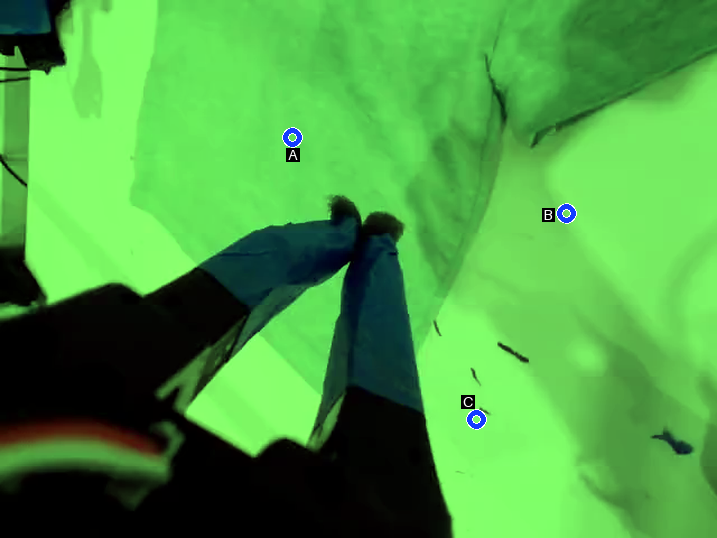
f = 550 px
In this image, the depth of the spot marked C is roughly twenty-seven centimetres.
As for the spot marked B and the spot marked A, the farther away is the spot marked A.
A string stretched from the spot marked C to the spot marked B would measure eleven centimetres.
